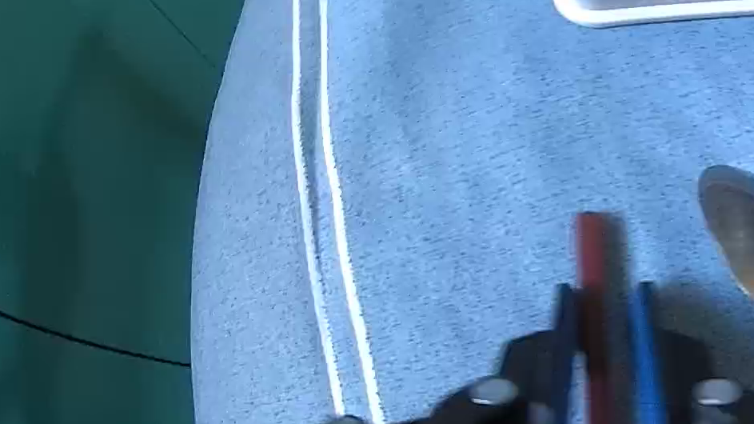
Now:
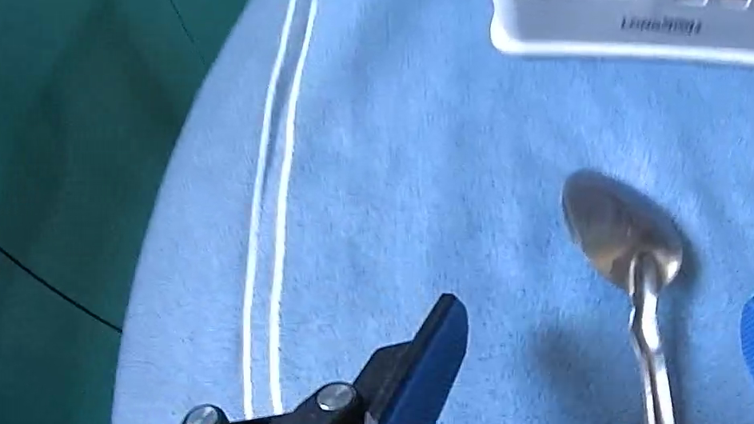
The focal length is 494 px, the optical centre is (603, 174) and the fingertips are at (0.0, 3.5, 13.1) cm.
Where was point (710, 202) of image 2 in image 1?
out of view
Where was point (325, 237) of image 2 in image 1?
[412, 302]
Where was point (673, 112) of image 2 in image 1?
out of view
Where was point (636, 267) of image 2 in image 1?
out of view
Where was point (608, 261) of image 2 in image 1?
out of view
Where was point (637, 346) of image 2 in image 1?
out of view
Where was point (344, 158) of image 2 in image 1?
[407, 191]
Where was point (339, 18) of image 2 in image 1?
[359, 12]
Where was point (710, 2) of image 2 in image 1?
out of view
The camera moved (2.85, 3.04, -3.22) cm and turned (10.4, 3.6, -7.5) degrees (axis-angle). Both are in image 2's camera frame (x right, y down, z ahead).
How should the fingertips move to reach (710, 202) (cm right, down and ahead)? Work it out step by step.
Same point in image 1: out of view, so can't triangulate
Depth ~ 17.4 cm
Right of the camera = (x - centre x) * depth / focal length = (710 - 603) * 17.4 / 494 = 3.8 cm
Down from the camera = (y - centre y) * depth / focal length = (202 - 174) * 17.4 / 494 = 1.0 cm
From the fingertips = (right, down, depth) - fingertips = (3.8, 1.0, 17.4) - (0.0, 3.5, 13.1) = (3.8, -2.5, 4.3) cm
If I closed now, would that point be between the fingertips? no
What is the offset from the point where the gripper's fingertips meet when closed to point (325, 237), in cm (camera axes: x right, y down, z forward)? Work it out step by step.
Same point in image 1: (412, 302)
Lens distortion: large, but it mostly cancels out here
With the camera's turn undone = (412, 302) rotated by (-10.4, -3.6, 7.5) degrees = (339, 377)
Parallax in y = 377 - 237 = 140 px
Pixels from centre = 377 - 174 = 203 px
Depth = (focal length * move down - pixels from centre * move ahead) / parallax = (494 * 3.04 - 203 * (-3.22)) / 140 = (1501.76 - (-653.66)) / 140 = 2155.42 / 140 = 15.4 cm
Right of the camera ~ -9.9 cm
Down from the camera ~ 2.2 cm
From the fingertips = (right, down, depth) - fingertips = (-9.9, 2.2, 15.4) - (0.0, 3.5, 13.1) = (-9.9, -1.3, 2.3) cm
If I closed now, would that point be between the fingertips? no
